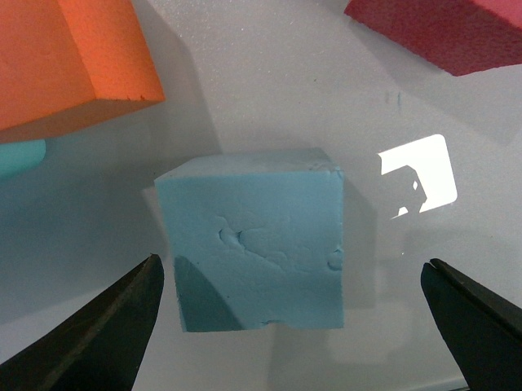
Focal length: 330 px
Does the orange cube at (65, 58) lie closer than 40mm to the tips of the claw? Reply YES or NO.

NO

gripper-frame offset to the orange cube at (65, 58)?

left: 71mm, up: 57mm, forward: 34mm

